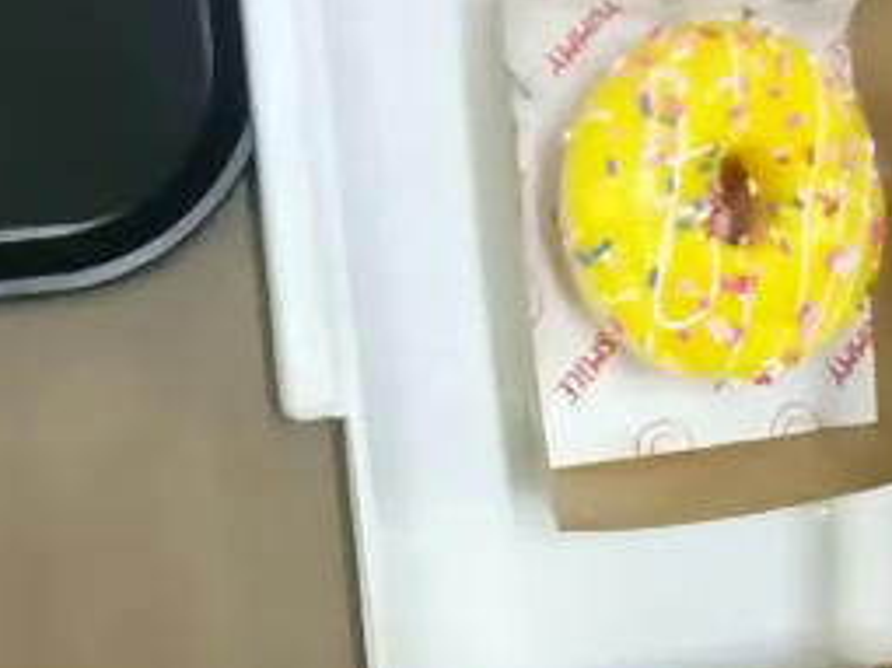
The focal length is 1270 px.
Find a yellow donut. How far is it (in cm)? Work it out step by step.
Position in the image: (718, 173)
Edge pixels: (722, 22), (722, 375)
Apparent span = 375 - 22 = 353 px
Physical span: about 8.9 cm
Distance = focal length * physical span / apparent span = 1270 * 8.9 / 353 = 32.0 cm
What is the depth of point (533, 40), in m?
0.31
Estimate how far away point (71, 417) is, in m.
0.31
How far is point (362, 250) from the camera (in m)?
0.32
